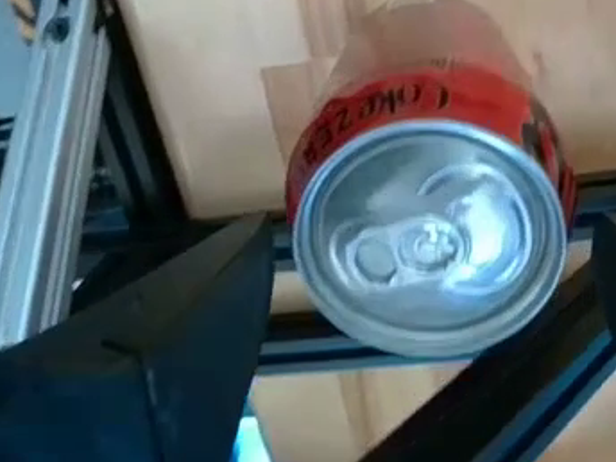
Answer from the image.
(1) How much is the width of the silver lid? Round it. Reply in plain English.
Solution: The real width of the silver lid is roughly 5 cm.
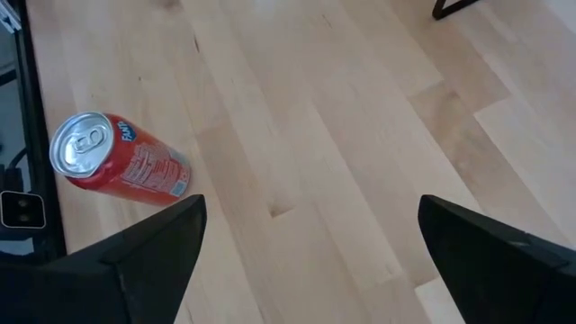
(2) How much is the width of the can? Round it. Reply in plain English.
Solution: The real width of the can is roughly 6 cm.
